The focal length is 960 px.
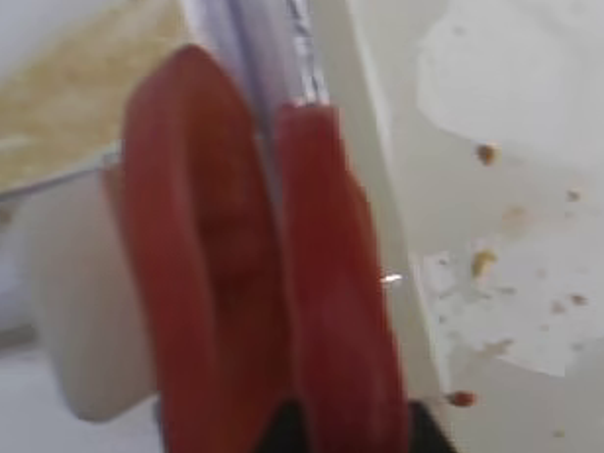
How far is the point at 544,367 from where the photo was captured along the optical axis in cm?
20.9

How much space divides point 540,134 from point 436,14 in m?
0.033

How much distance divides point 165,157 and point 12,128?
0.065 m

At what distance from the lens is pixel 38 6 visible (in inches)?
7.87

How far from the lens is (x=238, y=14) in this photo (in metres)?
0.198

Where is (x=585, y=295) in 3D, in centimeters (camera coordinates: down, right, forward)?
(1.5, 6.1, 20.4)

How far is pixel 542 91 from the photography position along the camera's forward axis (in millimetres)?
196

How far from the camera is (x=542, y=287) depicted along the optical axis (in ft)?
0.672

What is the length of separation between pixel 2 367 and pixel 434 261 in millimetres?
98

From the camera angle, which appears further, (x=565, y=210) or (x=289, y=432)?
(x=565, y=210)

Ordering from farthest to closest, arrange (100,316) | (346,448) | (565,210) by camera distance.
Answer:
(565,210) > (100,316) > (346,448)

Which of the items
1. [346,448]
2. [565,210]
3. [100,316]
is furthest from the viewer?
[565,210]

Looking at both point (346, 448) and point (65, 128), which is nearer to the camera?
point (346, 448)

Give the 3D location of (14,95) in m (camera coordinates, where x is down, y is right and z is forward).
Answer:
(-0.027, -0.059, 0.204)

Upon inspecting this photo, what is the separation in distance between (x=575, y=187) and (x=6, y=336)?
127 mm

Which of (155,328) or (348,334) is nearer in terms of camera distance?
(348,334)

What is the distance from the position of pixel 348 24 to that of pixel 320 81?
1.3cm

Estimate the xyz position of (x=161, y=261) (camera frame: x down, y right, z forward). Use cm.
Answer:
(0.6, -2.2, 15.4)

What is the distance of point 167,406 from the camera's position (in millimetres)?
162

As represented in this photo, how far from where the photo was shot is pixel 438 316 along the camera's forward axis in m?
0.207

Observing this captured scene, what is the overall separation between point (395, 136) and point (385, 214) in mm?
17

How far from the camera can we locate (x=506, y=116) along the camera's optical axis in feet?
0.648

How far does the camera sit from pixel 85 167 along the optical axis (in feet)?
0.678
